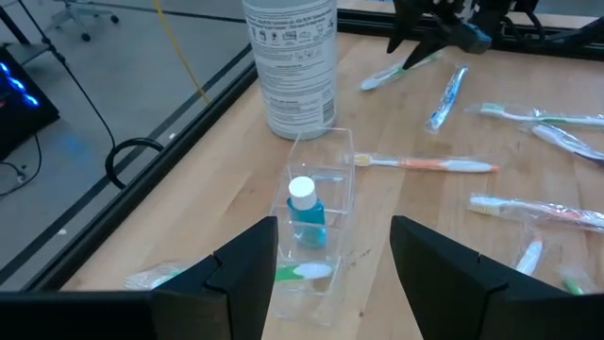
The camera is separated from the spot at pixel (126, 218) by 37.7cm.
Along the camera's viewing axis, the green toothbrush located at (304, 272) is 25.5cm out.
The camera is separated from the blue toothpaste tube located at (306, 216) by 28.1cm.
